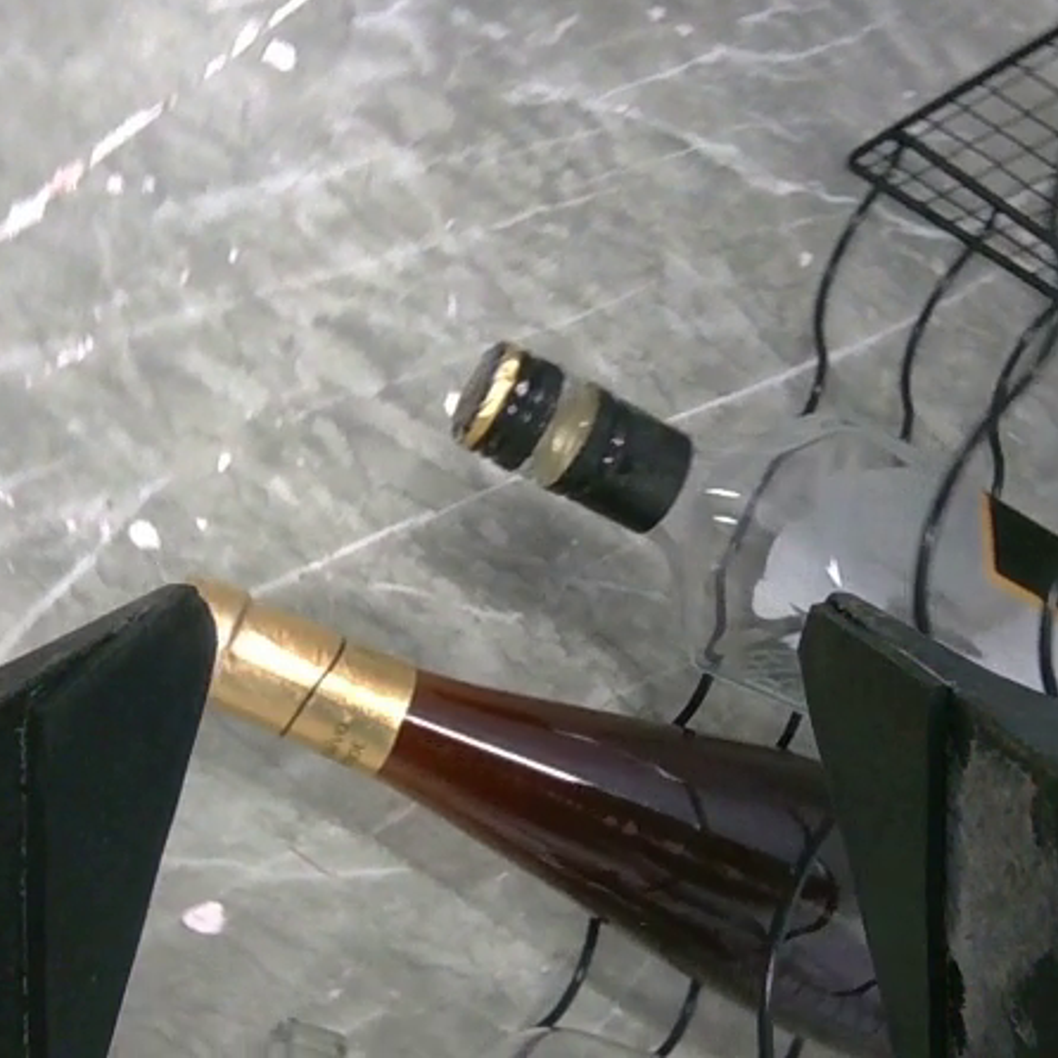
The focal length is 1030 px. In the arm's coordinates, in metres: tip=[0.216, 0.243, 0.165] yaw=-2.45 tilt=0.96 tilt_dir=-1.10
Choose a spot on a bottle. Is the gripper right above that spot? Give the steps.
Bottle: at (663, 819)
Spot straight below the gripper: (369, 580)
Error right in the image ~ 0.069 m
Error up in the image ~ -0.060 m
Image right, in the arm's axes = (cos(yaw), sin(yaw)) = (cos(-2.45), sin(-2.45)) = (-0.770, -0.638)
Image up, in the arm's axes = (-sin(yaw), cos(yaw)) = (0.638, -0.770)
Move = error right * image right + error up * image up = 0.069 * (-0.770, -0.638) + (-0.060) * (0.638, -0.770) = (-0.091, 0.002) m
Goal = tip + move = (0.216, 0.243) + (-0.091, 0.002) = (0.125, 0.245) m
Distance to move = sqrt((-0.091)**2 + 0.002**2) = 0.091 m
Lined up (within 0.02 m)? 0.091 >= 0.02, so no
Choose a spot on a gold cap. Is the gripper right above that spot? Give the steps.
Gold cap: at (328, 691)
Spot straight below the gripper: (369, 580)
Error right in the image ~ -0.015 m
Error up in the image ~ -0.025 m
Image right, in the arm's axes = (cos(yaw), sin(yaw)) = (cos(-2.45), sin(-2.45)) = (-0.770, -0.638)
Image up, in the arm's axes = (-sin(yaw), cos(yaw)) = (0.638, -0.770)
Move = error right * image right + error up * image up = -0.015 * (-0.770, -0.638) + (-0.025) * (0.638, -0.770) = (-0.004, 0.029) m
Goal = tip + move = (0.216, 0.243) + (-0.004, 0.029) = (0.212, 0.272) m
Distance to move = sqrt((-0.004)**2 + 0.029**2) = 0.029 m
Lined up (within 0.02 m)? 0.029 >= 0.02, so no
